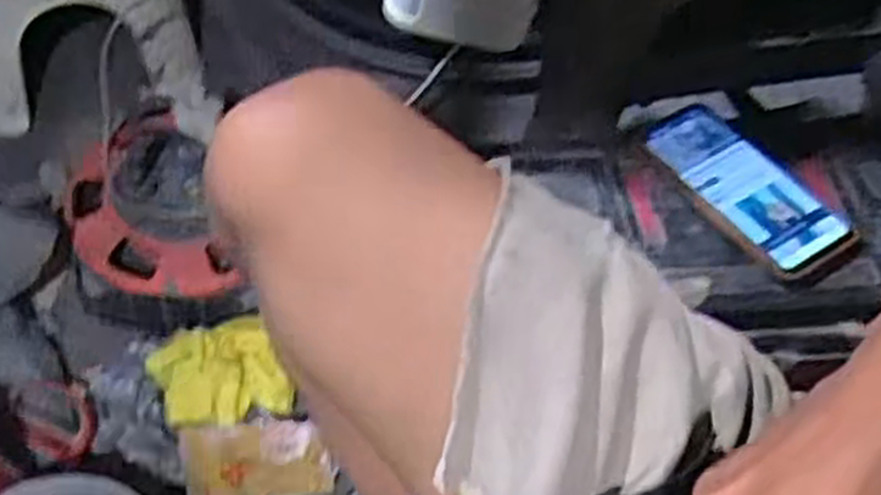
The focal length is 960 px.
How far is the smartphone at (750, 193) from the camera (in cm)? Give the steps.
Edges: (656, 122), (831, 261)
Real span across the line of sight ~ 16.7 cm
Span in pixels = sqrt((831 - 656)**2 + (261 - 122)**2) = 223 px
Depth = focal length * real span / span in pixels = 960 * 16.7 / 223 = 71.9 cm
